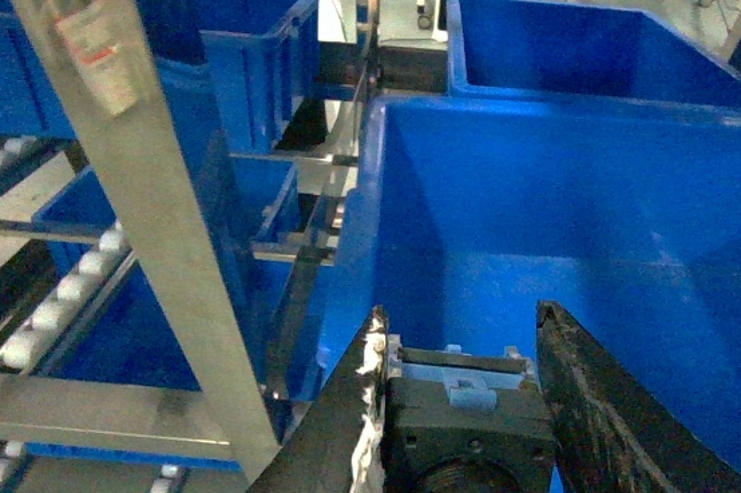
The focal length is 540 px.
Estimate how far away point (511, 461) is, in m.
0.081
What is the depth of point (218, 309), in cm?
25.7
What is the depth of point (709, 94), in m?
0.701
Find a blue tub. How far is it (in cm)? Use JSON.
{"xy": [636, 43], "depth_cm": 96.2}
